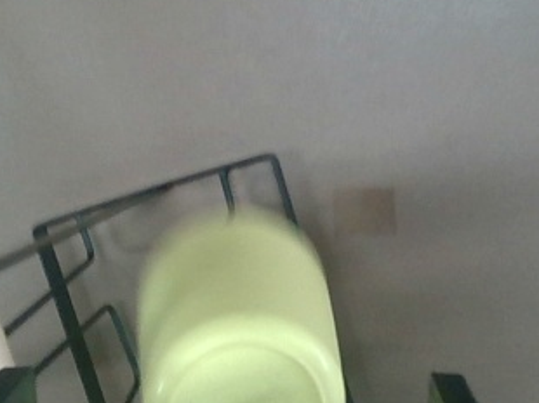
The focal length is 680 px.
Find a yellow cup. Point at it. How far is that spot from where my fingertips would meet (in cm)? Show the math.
Where the fingertips would meet: at (238, 388), depth ≈ 16.4 cm
Yellow cup: at (237, 330), depth ≈ 19.3 cm
Forward = object depth − fingertip depth = 19.3 − 16.4 = 2.9 cm
Right of the fingertips ≈ -0.2 cm
Down from the fingertips ≈ -0.6 cm
Total distance = √(forward² + right² + down²) = √(2.9² + (-0.2)² + (-0.6)²) = 3.0 cm
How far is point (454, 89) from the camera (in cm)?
32.2
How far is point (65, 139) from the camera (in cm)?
35.0
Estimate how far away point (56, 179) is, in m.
0.353
